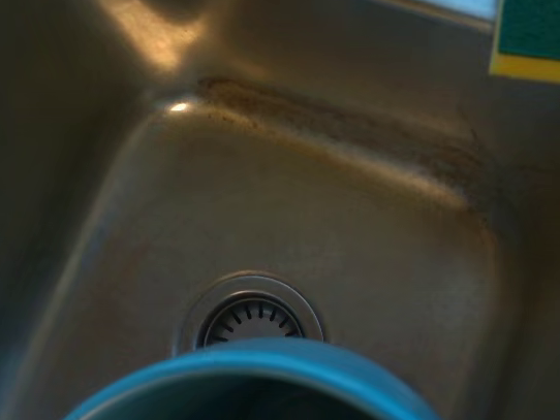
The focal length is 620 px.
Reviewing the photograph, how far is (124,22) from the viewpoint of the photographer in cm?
44.6

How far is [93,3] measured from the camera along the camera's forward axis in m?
0.422

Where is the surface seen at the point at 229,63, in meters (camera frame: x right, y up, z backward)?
(-0.038, 0.113, -0.474)

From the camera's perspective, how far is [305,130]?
49.4 centimetres

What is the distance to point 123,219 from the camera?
51.2 centimetres

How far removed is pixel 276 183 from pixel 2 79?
0.209m

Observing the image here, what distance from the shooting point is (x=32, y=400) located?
49.1 cm

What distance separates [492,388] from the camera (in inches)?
16.97

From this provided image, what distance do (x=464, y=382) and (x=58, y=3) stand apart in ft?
1.245

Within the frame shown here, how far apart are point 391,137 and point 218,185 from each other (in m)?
0.144

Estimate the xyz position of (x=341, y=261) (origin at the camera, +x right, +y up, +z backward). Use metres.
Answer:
(0.048, -0.040, -0.478)

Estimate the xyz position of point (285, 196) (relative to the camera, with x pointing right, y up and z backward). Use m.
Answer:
(0.005, 0.011, -0.495)

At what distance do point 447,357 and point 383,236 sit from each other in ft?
0.325

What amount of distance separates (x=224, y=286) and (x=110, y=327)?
0.097m

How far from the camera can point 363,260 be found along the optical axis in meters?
0.476

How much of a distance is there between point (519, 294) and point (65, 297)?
0.347 metres

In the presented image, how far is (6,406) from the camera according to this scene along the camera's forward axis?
48.6 centimetres

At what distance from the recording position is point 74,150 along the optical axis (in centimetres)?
48.3
